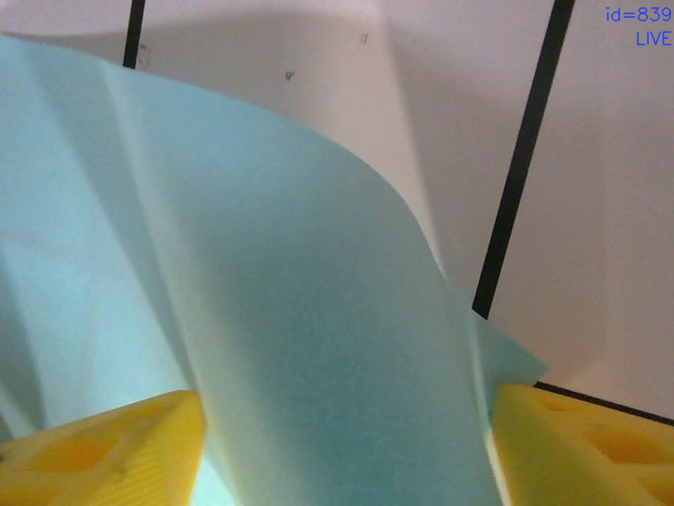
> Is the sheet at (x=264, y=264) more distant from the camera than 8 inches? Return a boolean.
False
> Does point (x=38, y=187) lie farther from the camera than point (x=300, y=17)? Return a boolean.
True
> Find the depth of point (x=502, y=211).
3.5 inches
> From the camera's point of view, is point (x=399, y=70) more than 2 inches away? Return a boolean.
True
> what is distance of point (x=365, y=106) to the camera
3.7 inches
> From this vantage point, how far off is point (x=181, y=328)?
4.3 inches
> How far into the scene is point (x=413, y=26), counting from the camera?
3.6 inches
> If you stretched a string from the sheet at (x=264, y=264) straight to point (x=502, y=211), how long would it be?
2.2 inches
